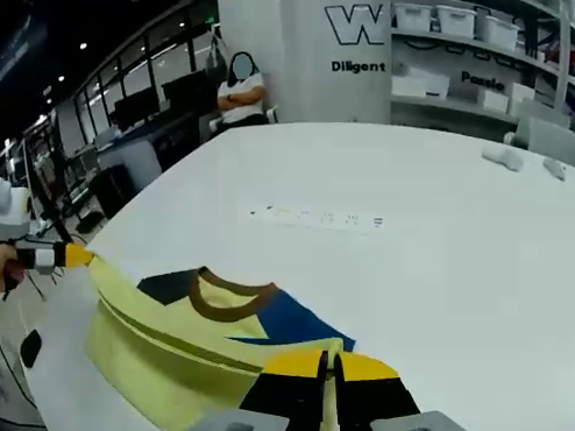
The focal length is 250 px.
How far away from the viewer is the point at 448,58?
162.6 cm

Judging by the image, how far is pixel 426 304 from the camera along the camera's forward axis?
0.794 feet

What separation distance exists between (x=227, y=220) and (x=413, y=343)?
0.37 m

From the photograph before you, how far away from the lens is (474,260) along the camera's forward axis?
10.78 inches

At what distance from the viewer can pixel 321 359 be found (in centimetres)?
9.2

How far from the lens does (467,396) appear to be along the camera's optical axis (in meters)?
0.14

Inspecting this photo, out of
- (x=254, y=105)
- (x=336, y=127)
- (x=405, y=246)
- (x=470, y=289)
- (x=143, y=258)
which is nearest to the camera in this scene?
(x=470, y=289)

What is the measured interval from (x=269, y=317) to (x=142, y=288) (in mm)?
232

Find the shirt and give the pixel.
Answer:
[174, 337]

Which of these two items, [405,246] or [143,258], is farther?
[143,258]

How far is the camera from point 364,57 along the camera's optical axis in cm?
197.3

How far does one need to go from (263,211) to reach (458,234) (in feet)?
1.13

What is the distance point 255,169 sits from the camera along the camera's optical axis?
625 millimetres

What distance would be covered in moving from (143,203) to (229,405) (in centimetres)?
61.0

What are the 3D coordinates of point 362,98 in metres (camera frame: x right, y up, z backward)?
(0.714, 1.208, -2.213)

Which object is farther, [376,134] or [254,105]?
[254,105]

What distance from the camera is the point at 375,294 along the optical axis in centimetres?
27.2

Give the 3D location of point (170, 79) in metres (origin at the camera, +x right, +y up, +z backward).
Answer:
(-1.964, 2.198, -3.220)
